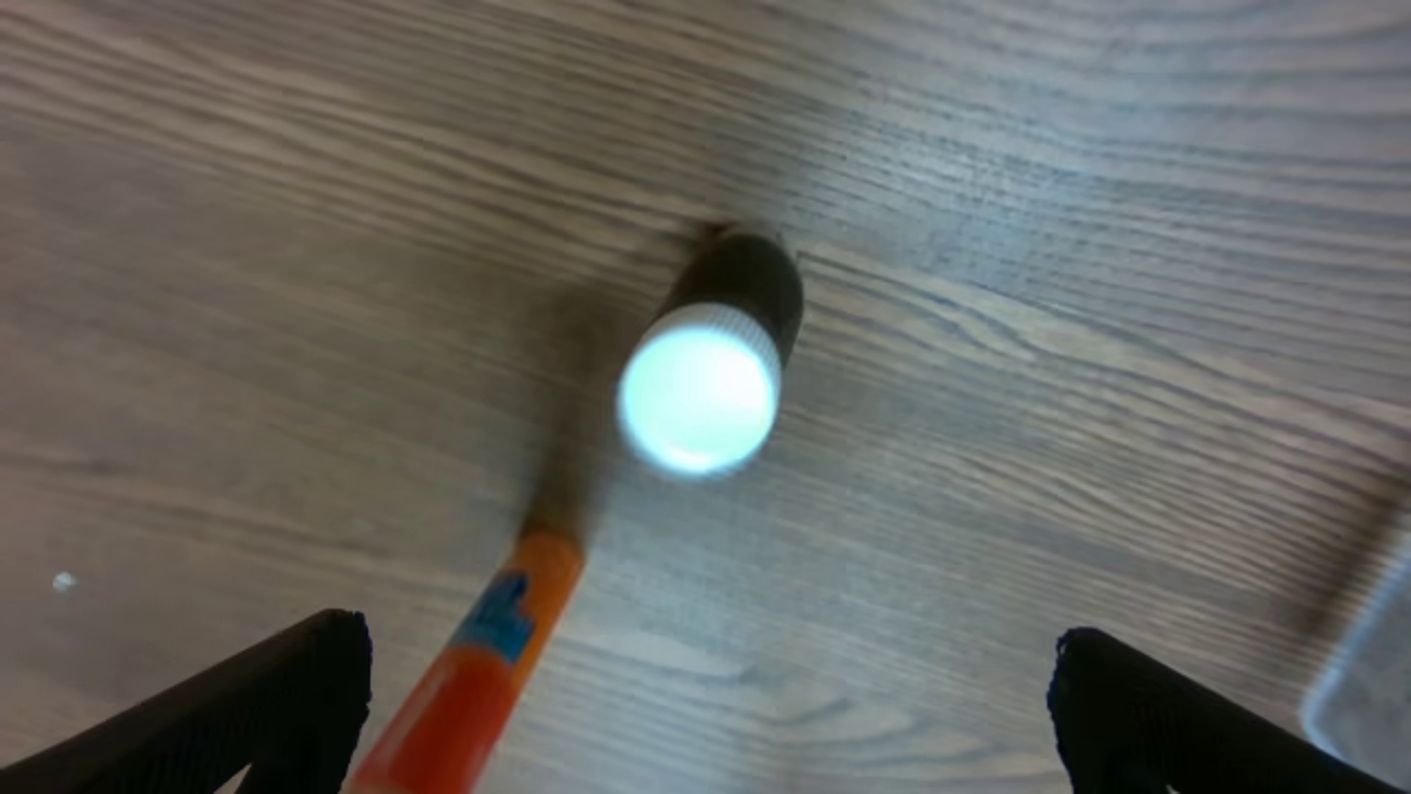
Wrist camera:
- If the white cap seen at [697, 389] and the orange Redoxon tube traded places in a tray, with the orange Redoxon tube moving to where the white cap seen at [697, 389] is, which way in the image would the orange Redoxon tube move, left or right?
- Right
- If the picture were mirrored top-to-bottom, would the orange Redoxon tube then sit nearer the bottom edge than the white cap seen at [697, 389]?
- No
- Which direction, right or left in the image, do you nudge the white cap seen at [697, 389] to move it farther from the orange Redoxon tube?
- Right
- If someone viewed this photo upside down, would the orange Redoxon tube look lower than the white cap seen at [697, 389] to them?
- No
